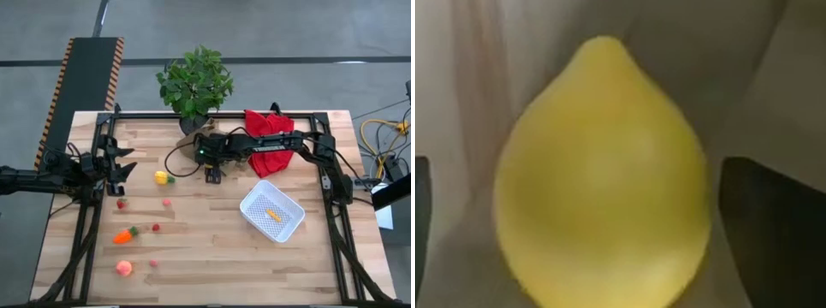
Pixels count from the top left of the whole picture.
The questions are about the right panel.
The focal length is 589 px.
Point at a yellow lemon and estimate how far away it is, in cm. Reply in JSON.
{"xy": [603, 193], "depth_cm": 10.6}
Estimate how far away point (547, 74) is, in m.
0.144
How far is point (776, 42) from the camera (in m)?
0.132
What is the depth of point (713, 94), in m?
0.137
